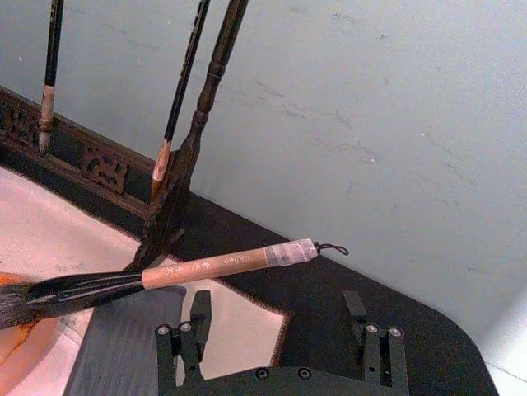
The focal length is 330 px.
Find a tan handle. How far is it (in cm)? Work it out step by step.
Pixel: (293, 252)
Edge pixels: (143, 281), (315, 248)
Span in the image = √((315 - 143)² + (281 - 248)²) = 175 px
Real span ≈ 11.2 cm
Depth = focal length · real span / span in the image = 330 · 11.2 / 175 = 21.1 cm
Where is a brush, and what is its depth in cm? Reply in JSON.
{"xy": [26, 303], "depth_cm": 20.0}
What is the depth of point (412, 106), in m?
0.375
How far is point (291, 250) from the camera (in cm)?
20.7
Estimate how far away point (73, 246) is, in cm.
31.2
